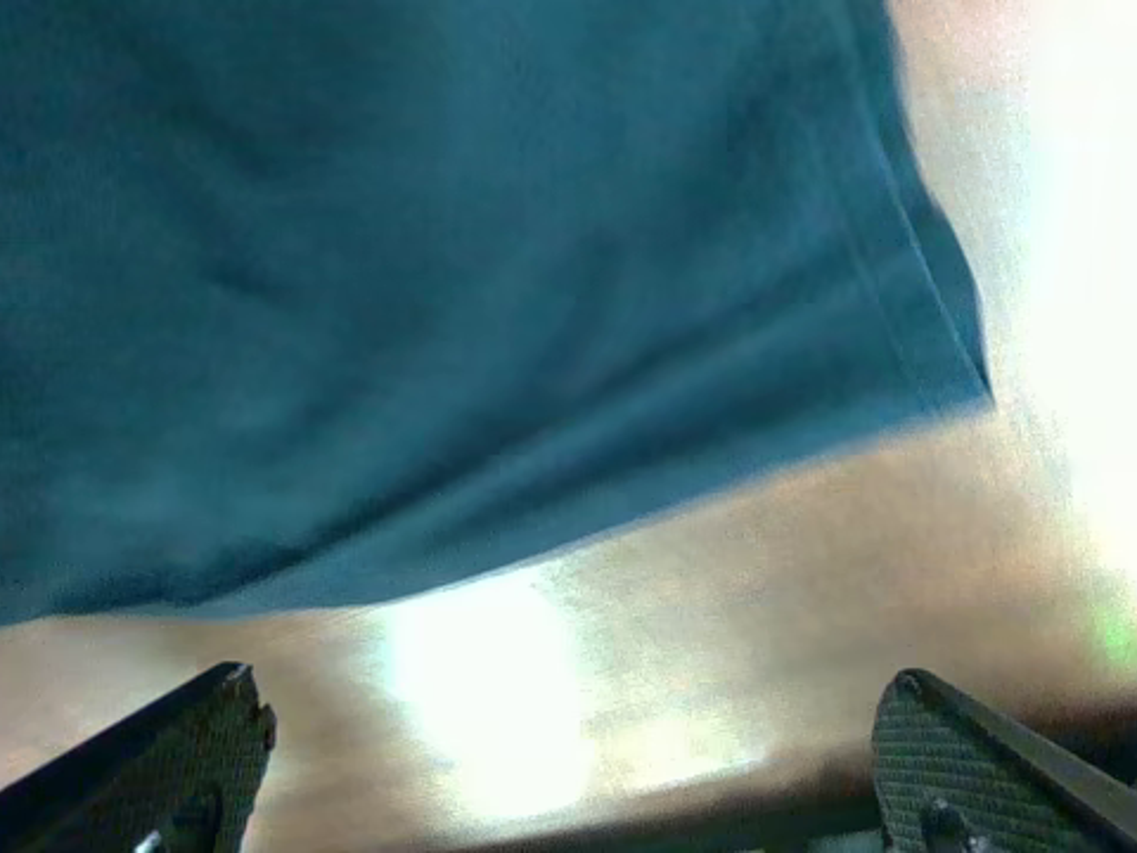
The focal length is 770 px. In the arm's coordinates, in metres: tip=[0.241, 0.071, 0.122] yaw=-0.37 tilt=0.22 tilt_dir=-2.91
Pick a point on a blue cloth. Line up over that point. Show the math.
Blue cloth: at (335, 292)
Where the gripper would land: (661, 302)
Offset right in the image ≈ -0.093 m
Offset up in the image ≈ -0.005 m
Image right, in the arm's axes = (cos(yaw), sin(yaw)) = (cos(-0.37), sin(-0.37)) = (0.932, -0.362)
Image up, in the arm's axes = (-sin(yaw), cos(yaw)) = (0.362, 0.932)
Move = offset right * image right + offset up * image up = -0.093 * (0.932, -0.362) + (-0.005) * (0.362, 0.932) = (-0.088, 0.029) m
Target = tip + move = (0.241, 0.071) + (-0.088, 0.029) = (0.153, 0.100) m
Length of the move = sqrt((-0.088)^2 + 0.029^2) = 0.093 m
Lined up already (within 0.02 m)? 0.093 >= 0.02, so no
